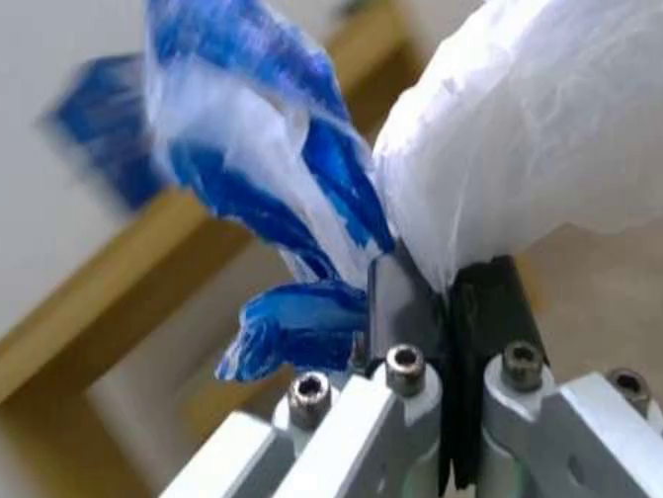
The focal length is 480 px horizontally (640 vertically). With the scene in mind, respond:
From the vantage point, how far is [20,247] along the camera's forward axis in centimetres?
158.5

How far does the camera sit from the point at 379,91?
140.5 cm

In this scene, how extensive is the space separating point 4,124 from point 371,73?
112.7cm

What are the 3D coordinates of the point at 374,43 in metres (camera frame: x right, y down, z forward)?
(0.120, -0.407, 1.270)

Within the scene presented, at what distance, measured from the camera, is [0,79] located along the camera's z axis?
5.159 ft

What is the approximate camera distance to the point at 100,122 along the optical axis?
1.360 meters

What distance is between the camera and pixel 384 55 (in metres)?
1.281

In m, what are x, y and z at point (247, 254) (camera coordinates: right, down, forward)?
(-0.286, 0.015, 1.757)

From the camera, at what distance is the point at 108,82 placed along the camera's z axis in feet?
4.445

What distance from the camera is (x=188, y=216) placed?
1334mm

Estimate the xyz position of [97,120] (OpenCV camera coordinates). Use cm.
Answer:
(-61.2, -25.7, 136.0)

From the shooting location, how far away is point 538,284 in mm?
1375

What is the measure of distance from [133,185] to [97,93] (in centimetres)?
19.8

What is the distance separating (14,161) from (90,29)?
38.2 centimetres

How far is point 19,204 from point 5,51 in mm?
343

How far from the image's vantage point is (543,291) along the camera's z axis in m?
1.322
